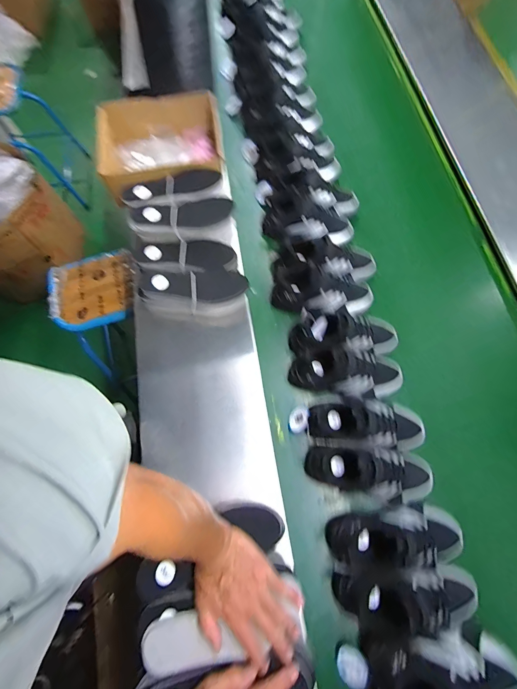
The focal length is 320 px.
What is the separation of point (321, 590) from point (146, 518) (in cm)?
41.6

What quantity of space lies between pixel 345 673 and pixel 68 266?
105.2cm

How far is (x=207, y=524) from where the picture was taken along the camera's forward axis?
0.361 meters

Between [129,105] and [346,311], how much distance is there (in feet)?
2.197

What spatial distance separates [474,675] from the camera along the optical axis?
41.7 cm

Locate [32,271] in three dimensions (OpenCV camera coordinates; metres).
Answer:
(-0.930, -0.298, 1.324)

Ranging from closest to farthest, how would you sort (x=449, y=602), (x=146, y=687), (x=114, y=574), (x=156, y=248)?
(x=146, y=687) → (x=449, y=602) → (x=156, y=248) → (x=114, y=574)

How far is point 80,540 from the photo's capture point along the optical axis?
0.614ft

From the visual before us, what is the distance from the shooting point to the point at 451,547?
0.498 metres

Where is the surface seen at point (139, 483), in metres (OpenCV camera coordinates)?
(-0.096, 0.112, 0.260)

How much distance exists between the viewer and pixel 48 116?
155.8cm

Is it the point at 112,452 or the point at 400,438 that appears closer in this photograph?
the point at 112,452

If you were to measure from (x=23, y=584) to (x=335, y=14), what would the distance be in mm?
1565

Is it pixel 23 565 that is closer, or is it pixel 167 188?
pixel 23 565

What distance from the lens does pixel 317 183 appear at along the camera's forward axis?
2.308 feet

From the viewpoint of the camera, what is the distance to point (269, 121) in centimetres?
72.4

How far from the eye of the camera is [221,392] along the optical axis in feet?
2.056

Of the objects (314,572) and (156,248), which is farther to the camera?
(156,248)

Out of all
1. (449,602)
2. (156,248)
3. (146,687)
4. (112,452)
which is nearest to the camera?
(112,452)

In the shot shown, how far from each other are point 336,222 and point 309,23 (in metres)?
0.922

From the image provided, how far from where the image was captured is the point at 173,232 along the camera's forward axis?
0.648m

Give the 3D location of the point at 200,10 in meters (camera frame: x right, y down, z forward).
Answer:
(-0.120, -0.695, 0.671)

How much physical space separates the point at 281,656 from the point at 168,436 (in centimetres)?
35.6
